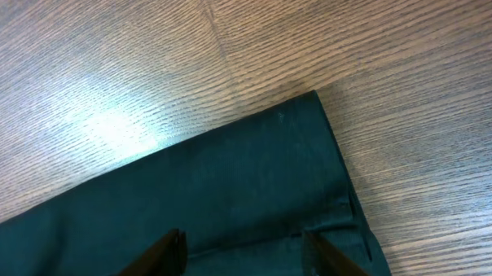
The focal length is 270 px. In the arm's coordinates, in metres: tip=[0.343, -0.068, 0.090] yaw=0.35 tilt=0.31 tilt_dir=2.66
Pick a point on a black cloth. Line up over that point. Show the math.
Black cloth: at (248, 185)
Spot straight below the gripper: (272, 170)
Gap right in the picture ≈ -0.017 m
Gap up in the picture ≈ -0.012 m
Picture right, in the arm's axes = (cos(yaw), sin(yaw)) = (cos(0.35), sin(0.35)) = (0.939, 0.343)
Picture up, in the arm's axes = (-sin(yaw), cos(yaw)) = (-0.343, 0.939)
Move = gap right · picture right + gap up · picture up = -0.017 · (0.939, 0.343) + (-0.012) · (-0.343, 0.939) = (-0.012, -0.017) m
Goal = tip + move = (0.343, -0.068) + (-0.012, -0.017) = (0.331, -0.085) m
Length of the move = √((-0.012)² + (-0.017)²) = 0.021 m
Lined up before moving (within 0.02 m)? 0.021 ≥ 0.02, so no
